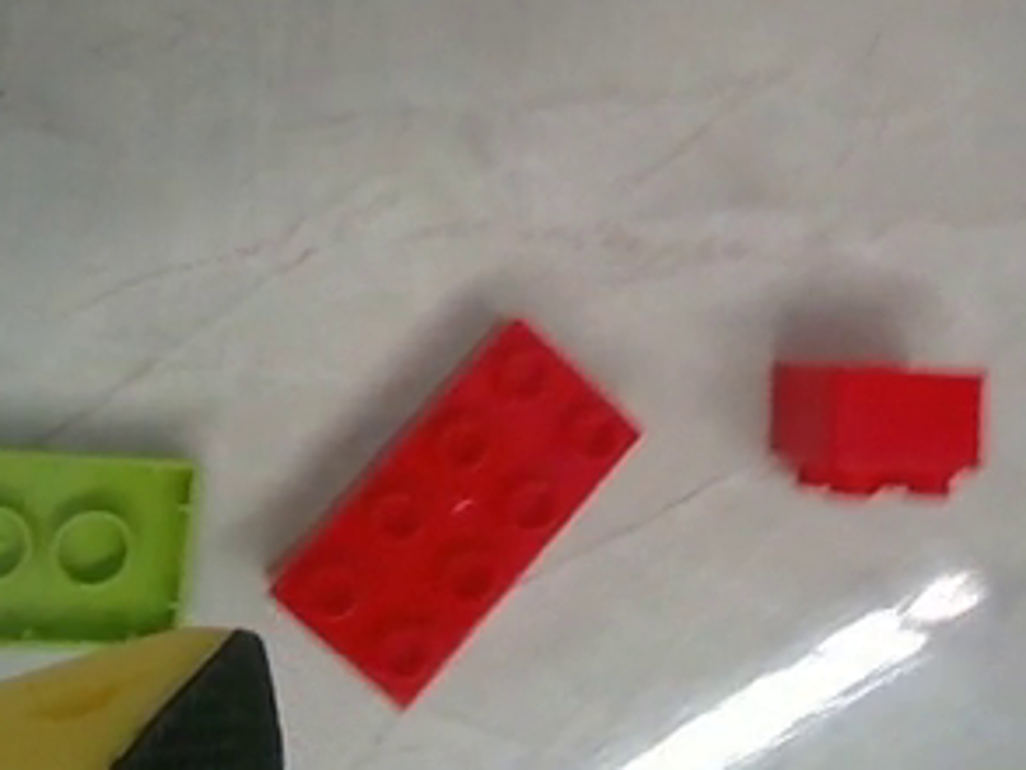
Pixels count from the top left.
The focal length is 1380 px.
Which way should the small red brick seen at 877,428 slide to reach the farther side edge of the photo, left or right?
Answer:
Left.
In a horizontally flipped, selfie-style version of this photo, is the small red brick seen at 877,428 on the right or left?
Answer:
Left.
